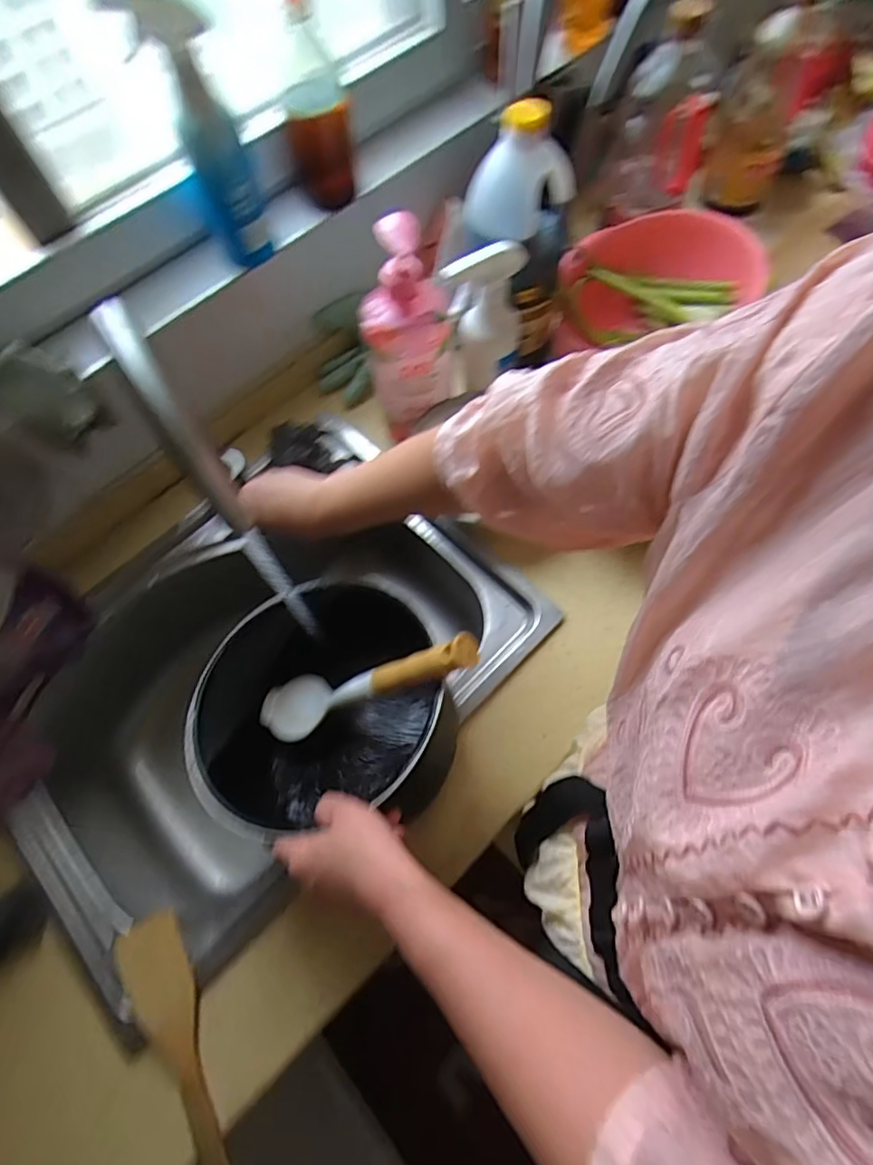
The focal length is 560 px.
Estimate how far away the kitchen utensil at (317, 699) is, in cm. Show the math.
Edges: (262, 725), (472, 634)
Physical size ≈ 21.1 cm
Size in pixels = sqrt((472 - 262)^2 + (725 - 634)^2) = 229 px
Distance = focal length * physical size / size in pixels = 560 * 21.1 / 229 = 51.6 cm
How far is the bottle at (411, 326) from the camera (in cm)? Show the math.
Edges: (378, 219), (426, 412)
Physical size ≈ 22.1 cm
Size in pixels = sqrt((426 - 378)^2 + (412 - 219)^2) = 199 px
Distance = focal length * physical size / size in pixels = 560 * 22.1 / 199 = 62.2 cm
